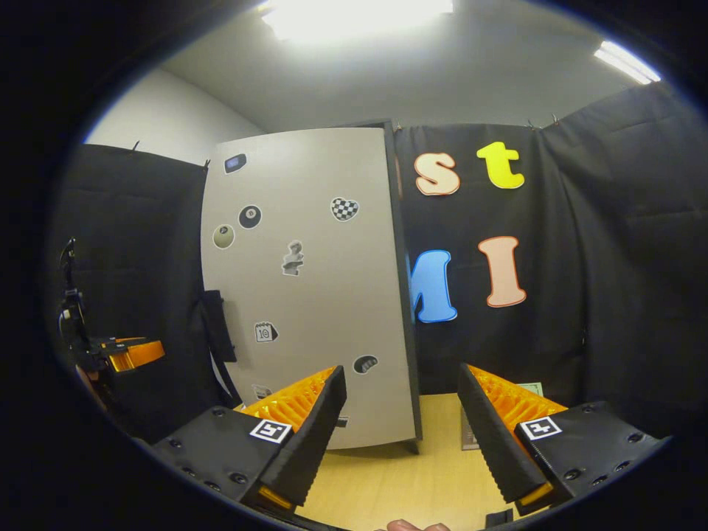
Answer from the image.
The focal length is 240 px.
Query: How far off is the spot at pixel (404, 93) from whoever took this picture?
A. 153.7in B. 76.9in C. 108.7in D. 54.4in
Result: D. 54.4in
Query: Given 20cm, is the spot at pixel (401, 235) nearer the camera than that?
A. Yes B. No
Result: B. No
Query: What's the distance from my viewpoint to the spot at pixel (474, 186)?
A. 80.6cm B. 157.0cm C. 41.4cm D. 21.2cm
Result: A. 80.6cm
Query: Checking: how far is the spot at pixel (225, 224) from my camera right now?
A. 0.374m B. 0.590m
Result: A. 0.374m
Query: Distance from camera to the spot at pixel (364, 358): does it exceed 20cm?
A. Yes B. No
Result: A. Yes
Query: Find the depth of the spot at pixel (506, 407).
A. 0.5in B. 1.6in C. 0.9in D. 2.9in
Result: D. 2.9in
